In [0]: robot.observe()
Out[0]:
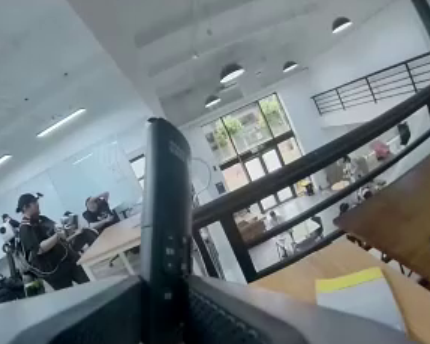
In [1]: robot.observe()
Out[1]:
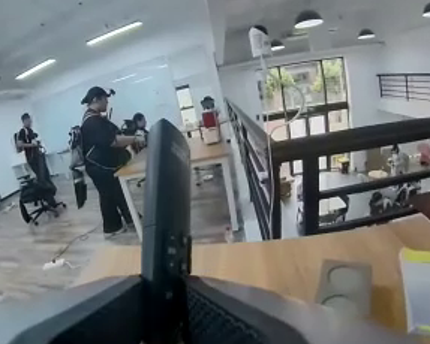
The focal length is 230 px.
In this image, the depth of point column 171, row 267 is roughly 0.10 m.
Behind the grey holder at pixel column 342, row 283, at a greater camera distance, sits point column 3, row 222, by 2.38 m.
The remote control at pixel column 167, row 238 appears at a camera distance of 0.10 m.
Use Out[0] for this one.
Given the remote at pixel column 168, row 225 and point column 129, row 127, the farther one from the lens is point column 129, row 127.
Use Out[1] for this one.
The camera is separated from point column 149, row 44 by 4.52 m.
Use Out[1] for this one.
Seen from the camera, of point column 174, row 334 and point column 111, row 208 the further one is point column 111, row 208.
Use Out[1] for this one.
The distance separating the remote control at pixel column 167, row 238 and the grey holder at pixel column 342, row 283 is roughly 0.51 m.
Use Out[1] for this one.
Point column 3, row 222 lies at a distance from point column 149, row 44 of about 4.75 m.
